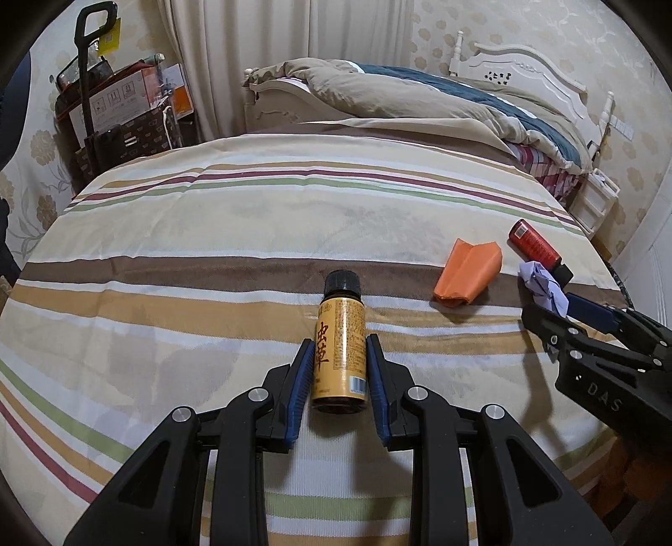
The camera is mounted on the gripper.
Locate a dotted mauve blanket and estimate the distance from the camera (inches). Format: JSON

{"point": null, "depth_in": null}

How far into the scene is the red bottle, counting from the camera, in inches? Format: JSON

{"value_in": 6.6}

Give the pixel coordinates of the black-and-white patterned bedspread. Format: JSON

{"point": null}

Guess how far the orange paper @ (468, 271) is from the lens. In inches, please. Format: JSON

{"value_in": 5.6}

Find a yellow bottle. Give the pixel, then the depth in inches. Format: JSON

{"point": [340, 348], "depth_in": 4.2}

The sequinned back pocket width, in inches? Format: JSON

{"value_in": null}

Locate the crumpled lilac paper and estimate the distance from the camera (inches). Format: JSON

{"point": [544, 285], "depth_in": 5.3}

